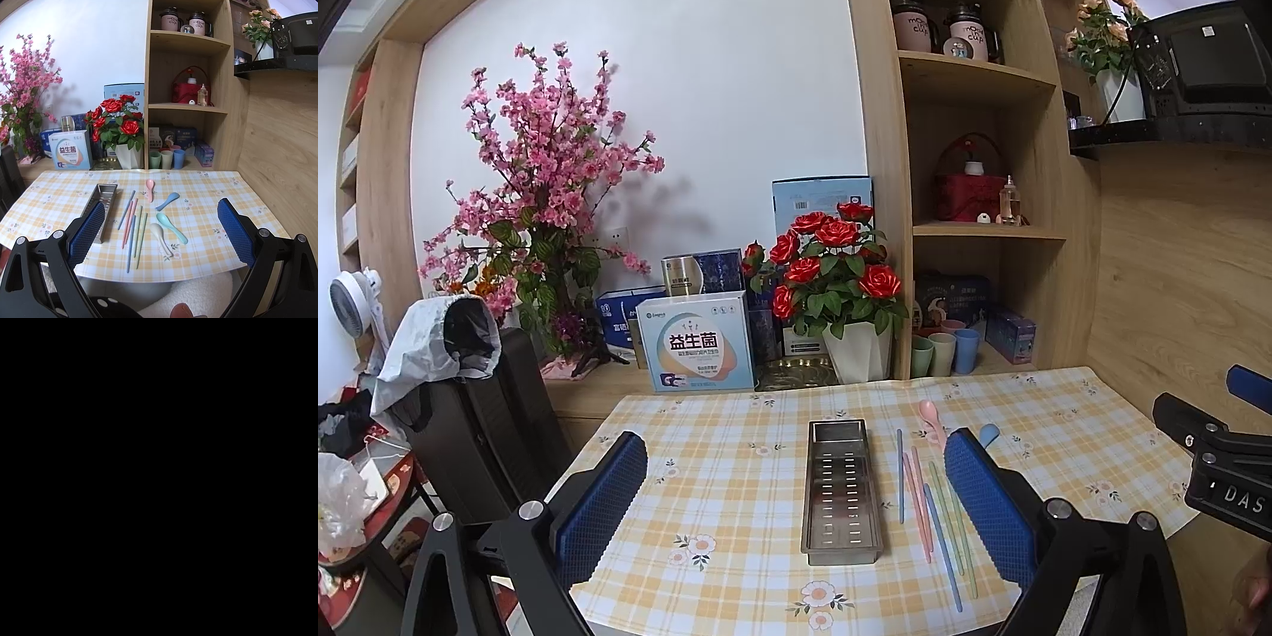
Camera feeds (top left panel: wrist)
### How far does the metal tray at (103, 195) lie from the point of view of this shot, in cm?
61.0

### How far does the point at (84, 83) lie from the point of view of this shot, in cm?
91.1

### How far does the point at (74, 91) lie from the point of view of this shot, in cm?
92.7

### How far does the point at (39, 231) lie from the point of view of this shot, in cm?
37.3

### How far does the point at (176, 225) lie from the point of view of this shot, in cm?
47.6

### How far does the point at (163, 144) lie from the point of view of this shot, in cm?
97.3

